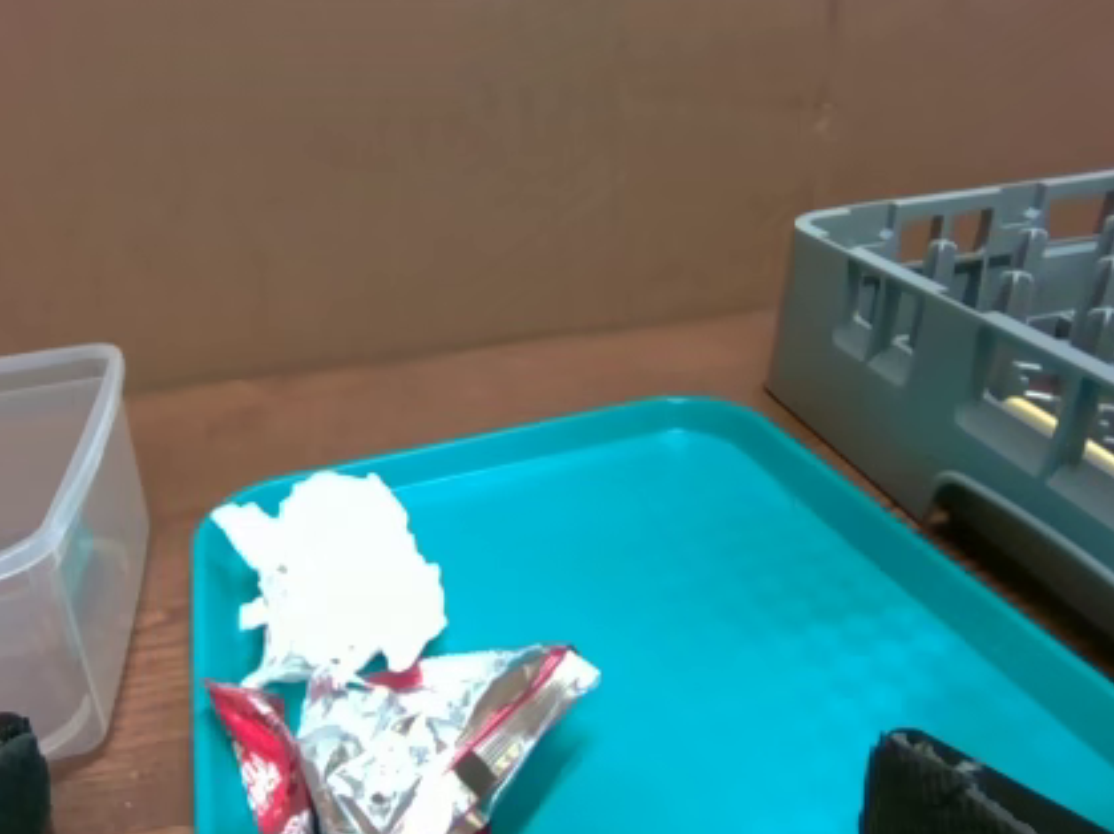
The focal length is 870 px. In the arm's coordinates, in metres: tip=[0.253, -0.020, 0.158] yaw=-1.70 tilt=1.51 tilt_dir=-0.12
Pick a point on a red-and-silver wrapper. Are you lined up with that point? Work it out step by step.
Red-and-silver wrapper: pixel (416, 737)
Where the gripper would land if lowered straight down: below the image
Gap right in the image ≈ -0.024 m
Gap up in the image ≈ 0.130 m
Image right, in the arm's axes = (cos(yaw), sin(yaw)) = (cos(-1.70), sin(-1.70)) = (-0.129, -0.992)
Image up, in the arm's axes = (-sin(yaw), cos(yaw)) = (0.992, -0.129)
Move = gap right × image right + gap up × image up = -0.024 × (-0.129, -0.992) + 0.130 × (0.992, -0.129) = (0.132, 0.007) m
Target = tip + move = (0.253, -0.020) + (0.132, 0.007) = (0.385, -0.013) m
Distance to move = √(0.132² + 0.007²) = 0.132 m
Lined up (within 0.02 m)? 0.132 ≥ 0.02, so no
